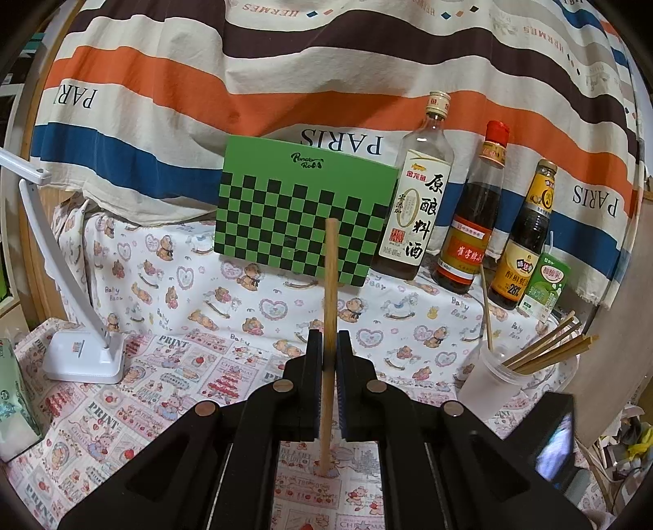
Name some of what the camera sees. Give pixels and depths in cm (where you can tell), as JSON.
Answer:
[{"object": "printed tablecloth", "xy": [171, 367], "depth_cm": 25.8}, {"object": "striped cloth", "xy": [285, 73], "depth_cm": 23.0}, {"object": "yellow label", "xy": [515, 270], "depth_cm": 29.3}, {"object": "small green carton", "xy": [547, 285]}, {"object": "wooden chopstick", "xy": [328, 309]}]

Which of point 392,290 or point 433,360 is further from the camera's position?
point 433,360

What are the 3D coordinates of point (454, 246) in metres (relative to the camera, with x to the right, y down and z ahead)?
(0.176, -0.034, 0.309)

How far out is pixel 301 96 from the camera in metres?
0.25

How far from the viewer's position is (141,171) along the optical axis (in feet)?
0.84

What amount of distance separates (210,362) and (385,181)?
0.974 ft

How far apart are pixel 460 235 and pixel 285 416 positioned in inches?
12.42

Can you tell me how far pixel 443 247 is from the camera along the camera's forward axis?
33.1 centimetres

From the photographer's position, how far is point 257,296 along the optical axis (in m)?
0.30

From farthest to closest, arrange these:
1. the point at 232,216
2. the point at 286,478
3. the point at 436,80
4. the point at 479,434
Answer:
the point at 436,80 > the point at 232,216 > the point at 286,478 > the point at 479,434

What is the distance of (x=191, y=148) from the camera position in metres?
0.27

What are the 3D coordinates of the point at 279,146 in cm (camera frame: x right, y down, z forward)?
(-4.3, -11.8, 21.3)

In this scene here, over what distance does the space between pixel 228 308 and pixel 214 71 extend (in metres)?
0.32

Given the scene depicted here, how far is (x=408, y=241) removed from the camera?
298 millimetres

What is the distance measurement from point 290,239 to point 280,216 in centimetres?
2.6

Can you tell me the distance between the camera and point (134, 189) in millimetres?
259

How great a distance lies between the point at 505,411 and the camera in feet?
0.94
